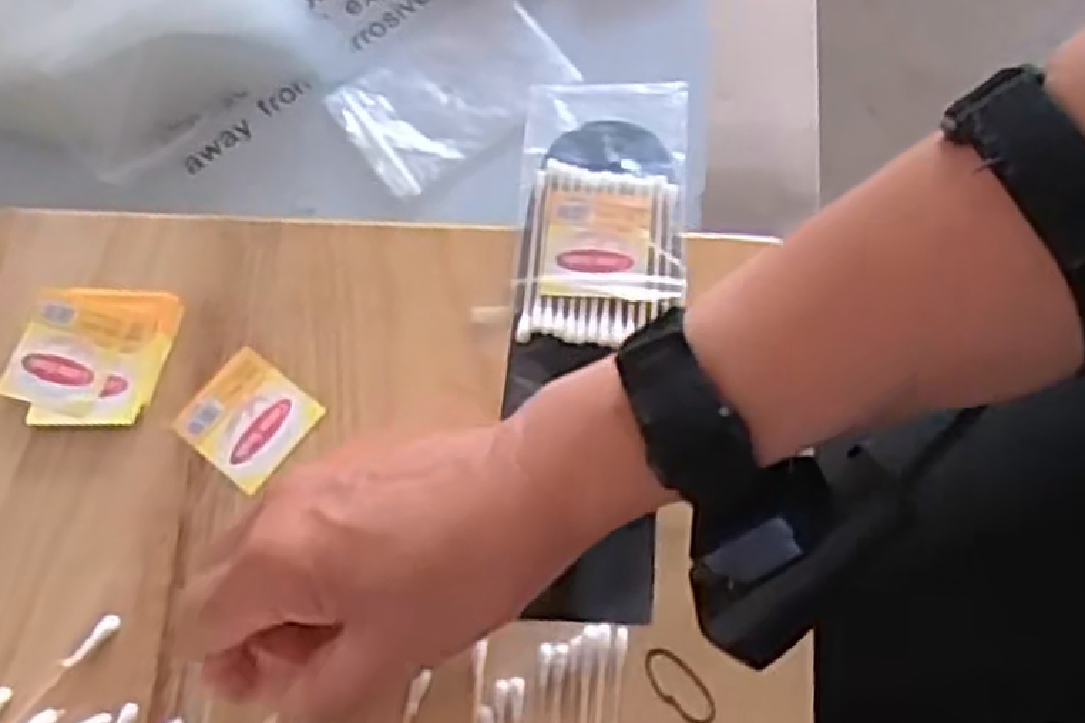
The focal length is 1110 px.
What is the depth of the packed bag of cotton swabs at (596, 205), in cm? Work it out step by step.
Endpoints: (611, 84), (598, 351)
Physical size: about 10.5 cm
Apparent size = sqrt((611 - 598)^2 + (351 - 84)^2) = 267 px
Depth = focal length * physical size / apparent size = 1110 * 10.5 / 267 = 43.7 cm
